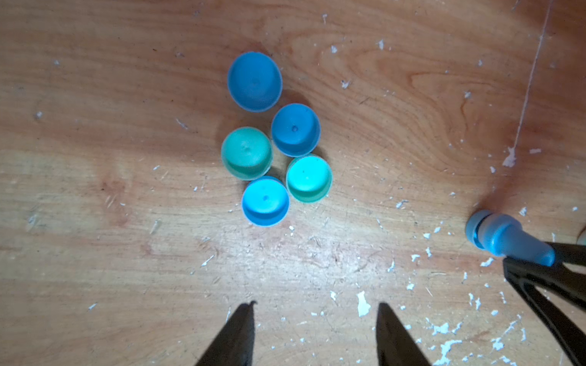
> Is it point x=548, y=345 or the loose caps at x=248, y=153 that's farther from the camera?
point x=548, y=345
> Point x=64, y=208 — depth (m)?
Looks like 0.141 m.
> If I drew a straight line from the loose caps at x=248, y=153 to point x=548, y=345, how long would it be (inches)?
Around 12.5 in, point to point.
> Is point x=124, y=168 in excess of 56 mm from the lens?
yes
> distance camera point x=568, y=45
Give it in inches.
Estimated at 5.8 in.
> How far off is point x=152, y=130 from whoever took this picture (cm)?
The camera is 13.5 cm from point x=152, y=130.
